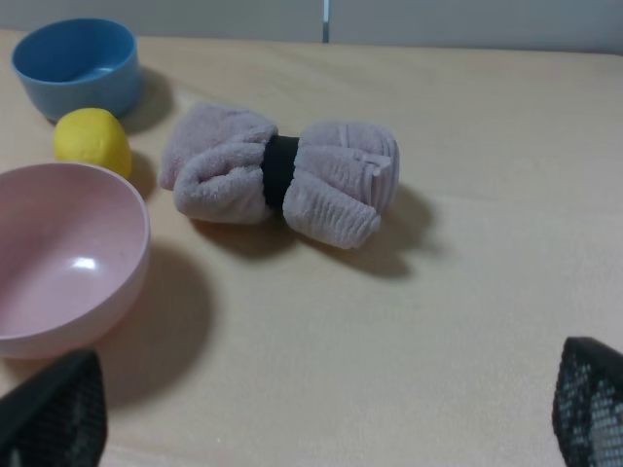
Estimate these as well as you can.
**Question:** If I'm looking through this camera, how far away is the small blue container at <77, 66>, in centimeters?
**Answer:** 61.5 centimeters

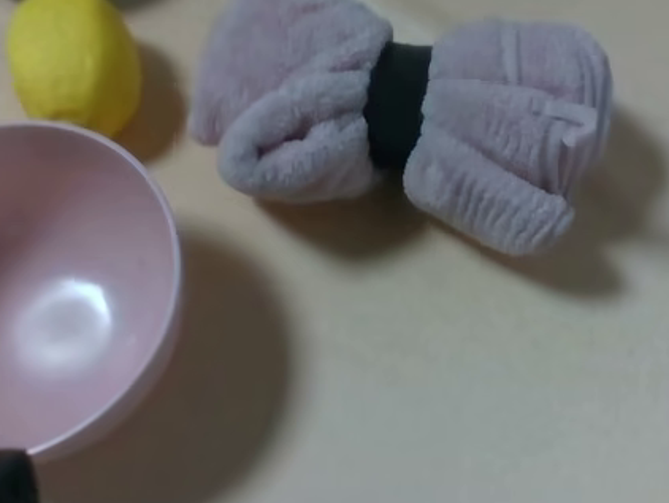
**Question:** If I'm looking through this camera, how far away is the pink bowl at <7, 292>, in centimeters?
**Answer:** 46.1 centimeters

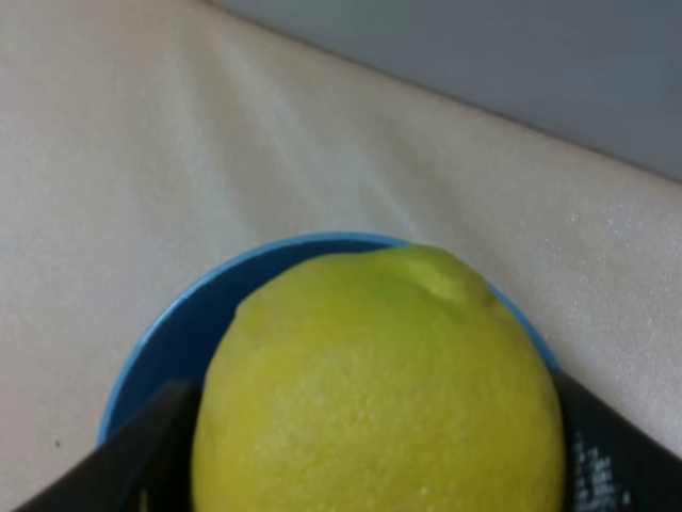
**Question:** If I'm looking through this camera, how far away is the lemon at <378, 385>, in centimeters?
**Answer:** 8.5 centimeters

